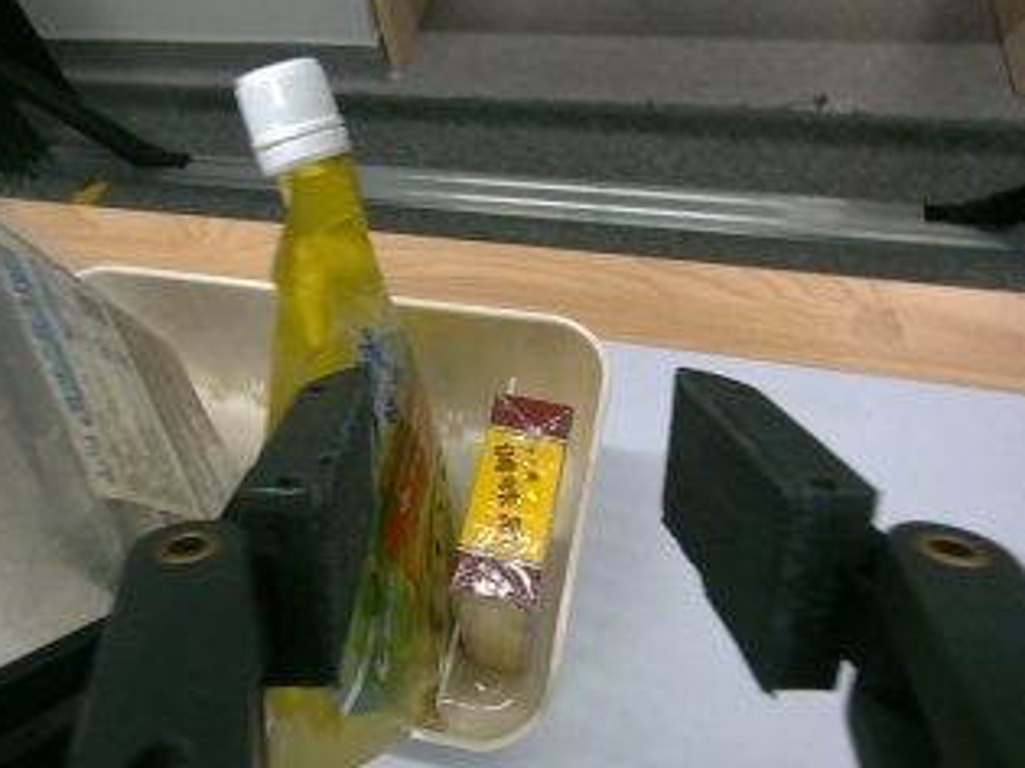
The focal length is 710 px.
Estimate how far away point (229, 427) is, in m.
0.35
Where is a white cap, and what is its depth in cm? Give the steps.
Position in the image: (291, 118)
Opposite edges: (276, 67), (305, 160)
Apparent size = √((305 − 276)² + (160 − 67)²) = 97 px
Physical size ≈ 2.1 cm
Depth = focal length × physical size ÷ apparent size = 710 × 2.1 ÷ 97 = 15.4 cm
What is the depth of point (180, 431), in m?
0.25
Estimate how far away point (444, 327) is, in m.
0.27
